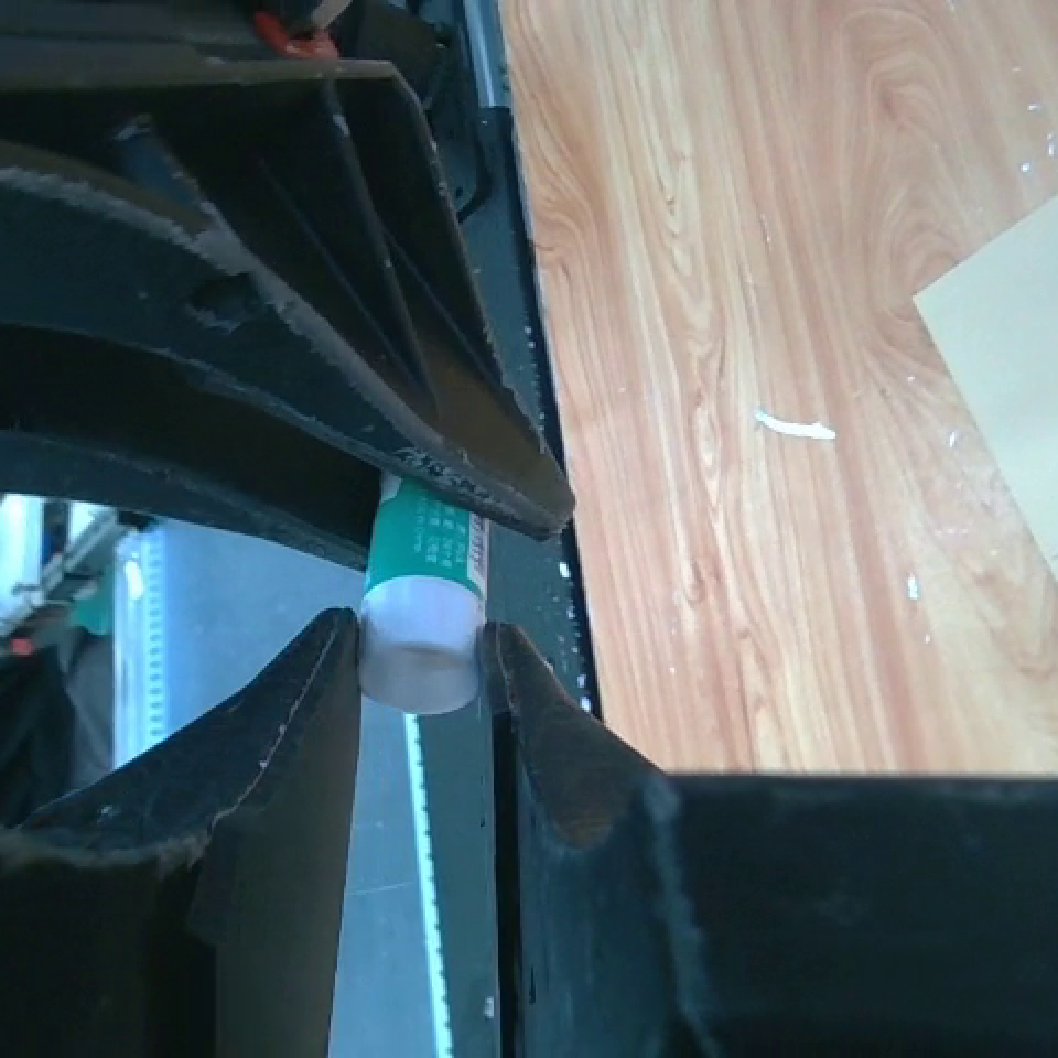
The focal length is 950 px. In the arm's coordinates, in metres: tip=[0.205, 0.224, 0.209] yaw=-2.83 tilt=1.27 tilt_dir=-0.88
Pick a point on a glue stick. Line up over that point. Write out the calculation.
Glue stick: pixel (424, 578)
Going straight down, the gripper lands at: (968, 675)
Error right in the picture ≈ 0.009 m, after correcting for the viewing angle (in raw pixels, the point is left of the landing spot)
Error up in the picture ≈ 0.008 m
Picture right, in the arm's axes = (cos(yaw), sin(yaw)) = (cos(-2.83), sin(-2.83)) = (-0.952, -0.307)
Picture up, in the arm's axes = (-sin(yaw), cos(yaw)) = (0.307, -0.952)
Move = error right × picture right + error up × picture up = 0.009 × (-0.952, -0.307) + 0.008 × (0.307, -0.952) = (-0.006, -0.010) m
Goal = tip + move = (0.205, 0.224) + (-0.006, -0.010) = (0.199, 0.214) m
Distance to move = √((-0.006)² + (-0.010)²) = 0.012 m
Lined up before the move (within 0.02 m)? 0.012 < 0.02, so yes
